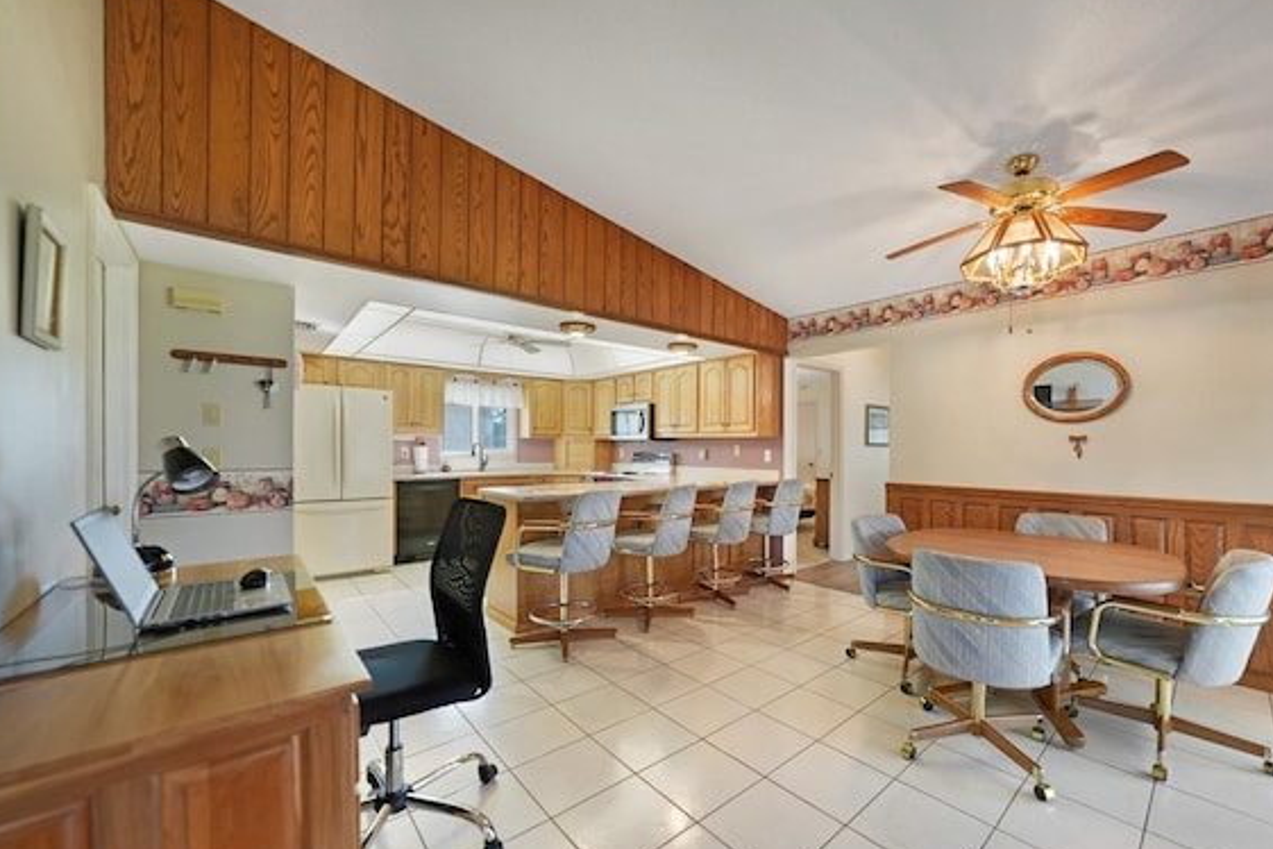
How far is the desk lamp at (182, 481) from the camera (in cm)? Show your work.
Endpoints: (197, 451), (142, 562)
True span ≈ 33.0 cm
Span in pixels = √((197 - 142)² + (562 - 451)²) = 124 px
Focal length ≈ 540 px
Distance from the camera = focal length · true span / span in pixels = 540 · 33.0 / 124 = 143.7 cm
